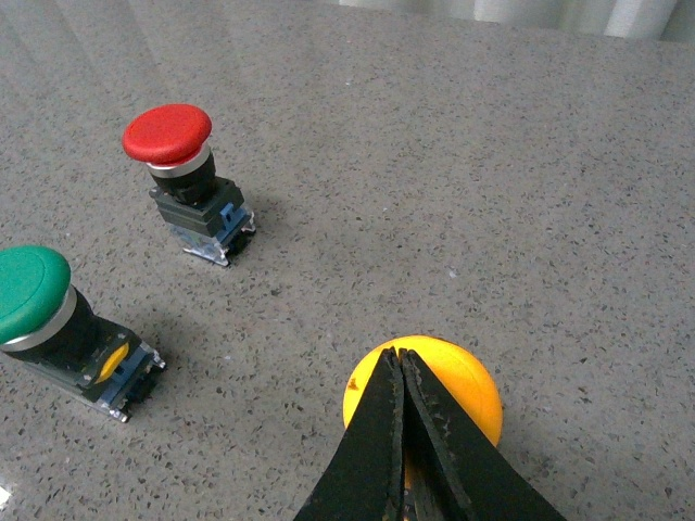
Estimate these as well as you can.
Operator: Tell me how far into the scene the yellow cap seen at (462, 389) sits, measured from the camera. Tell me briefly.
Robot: Looks like 10.4 centimetres.
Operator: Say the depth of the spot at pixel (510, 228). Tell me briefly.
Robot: 23.6 centimetres from the camera.
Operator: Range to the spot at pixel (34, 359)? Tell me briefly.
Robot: Somewhere near 14.7 centimetres.
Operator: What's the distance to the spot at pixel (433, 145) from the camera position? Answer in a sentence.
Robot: Its depth is about 28.6 centimetres.
